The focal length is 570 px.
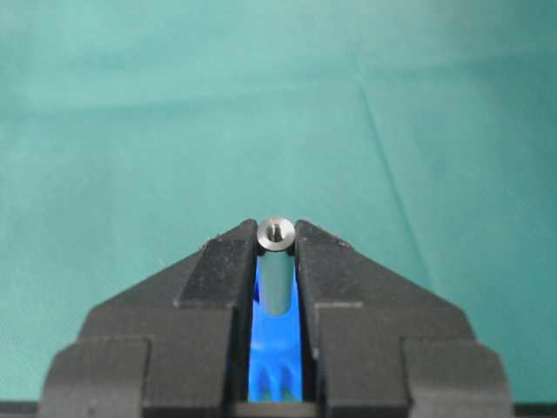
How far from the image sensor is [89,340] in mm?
83

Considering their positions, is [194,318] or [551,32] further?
[551,32]

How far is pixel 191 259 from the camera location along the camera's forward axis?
11.8cm

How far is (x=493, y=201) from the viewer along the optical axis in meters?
0.307

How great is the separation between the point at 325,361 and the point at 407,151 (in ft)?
0.848

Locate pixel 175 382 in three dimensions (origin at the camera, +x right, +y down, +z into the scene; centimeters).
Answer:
(-1.4, 2.3, 7.9)

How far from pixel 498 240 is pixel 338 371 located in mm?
234

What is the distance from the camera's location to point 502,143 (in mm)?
331

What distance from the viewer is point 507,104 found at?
0.349 m

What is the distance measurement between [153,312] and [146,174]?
0.238 meters

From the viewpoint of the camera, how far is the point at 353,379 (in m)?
0.082

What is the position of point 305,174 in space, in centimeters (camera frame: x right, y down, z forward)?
(1.7, -2.4, 32.0)

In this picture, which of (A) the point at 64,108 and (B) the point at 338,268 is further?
(A) the point at 64,108

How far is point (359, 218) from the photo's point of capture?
0.993ft

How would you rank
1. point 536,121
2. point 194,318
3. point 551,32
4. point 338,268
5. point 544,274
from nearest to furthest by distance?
point 194,318 < point 338,268 < point 544,274 < point 536,121 < point 551,32

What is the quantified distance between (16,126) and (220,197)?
138 mm

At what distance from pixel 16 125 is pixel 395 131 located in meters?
0.229

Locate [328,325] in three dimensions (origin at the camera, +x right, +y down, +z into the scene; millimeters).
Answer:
(9, 18, 94)

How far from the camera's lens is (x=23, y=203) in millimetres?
311

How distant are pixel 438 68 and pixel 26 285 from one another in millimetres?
278

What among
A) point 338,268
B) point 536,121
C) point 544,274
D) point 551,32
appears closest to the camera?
point 338,268

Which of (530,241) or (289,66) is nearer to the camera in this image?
(530,241)

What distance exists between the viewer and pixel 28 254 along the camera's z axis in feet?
0.959
